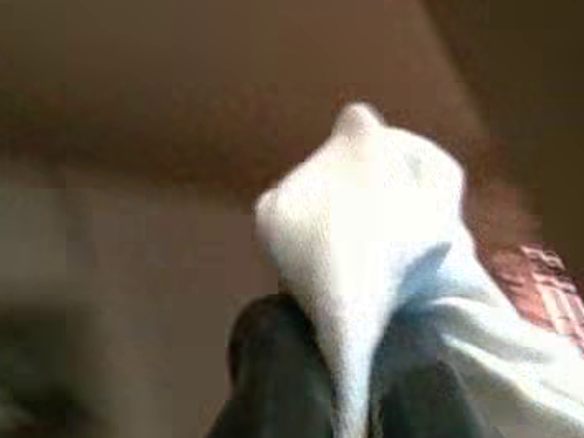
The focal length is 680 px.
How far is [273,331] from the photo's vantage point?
0.244 feet

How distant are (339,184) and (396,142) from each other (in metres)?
0.022

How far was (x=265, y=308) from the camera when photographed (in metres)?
0.080

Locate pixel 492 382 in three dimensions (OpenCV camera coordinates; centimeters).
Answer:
(3.0, 2.5, 10.1)

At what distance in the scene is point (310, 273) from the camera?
3.20 inches

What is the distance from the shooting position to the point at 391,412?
68 millimetres

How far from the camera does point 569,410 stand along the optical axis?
3.91 inches

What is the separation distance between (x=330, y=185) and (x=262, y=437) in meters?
0.045

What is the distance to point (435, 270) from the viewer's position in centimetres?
9.8

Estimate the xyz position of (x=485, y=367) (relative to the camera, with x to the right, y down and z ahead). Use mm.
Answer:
(29, 23, 101)

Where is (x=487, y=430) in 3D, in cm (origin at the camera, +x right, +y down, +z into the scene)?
(2.0, 2.1, 6.7)

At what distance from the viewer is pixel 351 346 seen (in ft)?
0.243

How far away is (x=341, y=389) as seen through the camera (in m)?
0.071

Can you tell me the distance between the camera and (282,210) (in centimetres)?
9.3
